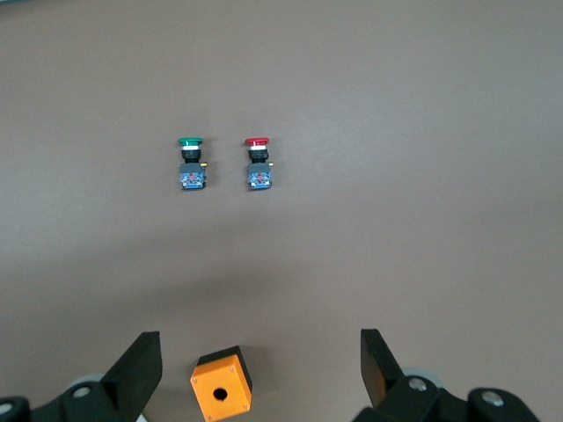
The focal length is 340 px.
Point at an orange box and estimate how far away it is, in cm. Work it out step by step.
Pixel: (222, 384)
Edges: (195, 393), (248, 376)
Size in pixels = √((248 − 195)² + (393 − 376)²) = 56 px
Actual size ≈ 8.3 cm
Depth = focal length × actual size ÷ size in pixels = 340 × 8.3 ÷ 56 = 50.4 cm
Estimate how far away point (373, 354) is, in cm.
12.6
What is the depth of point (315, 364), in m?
0.58
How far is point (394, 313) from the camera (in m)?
0.57
